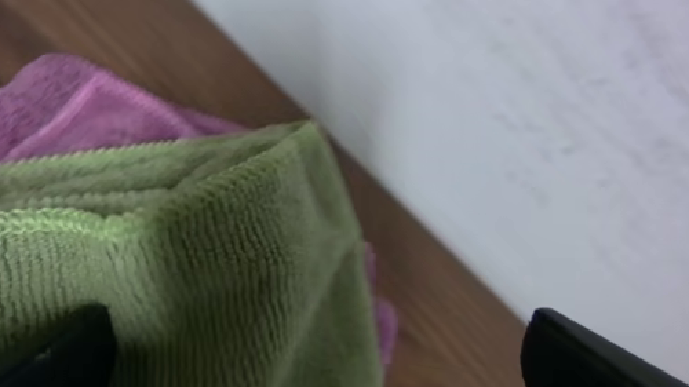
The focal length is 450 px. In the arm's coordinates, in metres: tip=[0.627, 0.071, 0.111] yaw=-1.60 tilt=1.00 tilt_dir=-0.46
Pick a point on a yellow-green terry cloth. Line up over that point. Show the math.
Yellow-green terry cloth: at (14, 258)
Spot straight below the gripper: (157, 346)
Offset right in the image ≈ -0.056 m
Offset up in the image ≈ 0.011 m
Image right, in the arm's axes = (cos(yaw), sin(yaw)) = (cos(-1.60), sin(-1.60)) = (-0.029, -1.000)
Image up, in the arm's axes = (-sin(yaw), cos(yaw)) = (1.000, -0.029)
Move = offset right · image right + offset up · image up = -0.056 · (-0.029, -1.000) + 0.011 · (1.000, -0.029) = (0.013, 0.056) m
Target = tip + move = (0.627, 0.071) + (0.013, 0.056) = (0.640, 0.127) m
Length of the move = √(0.013² + 0.056²) = 0.057 m
Lined up to begin with (within 0.02 m)? 0.057 ≥ 0.02, so no
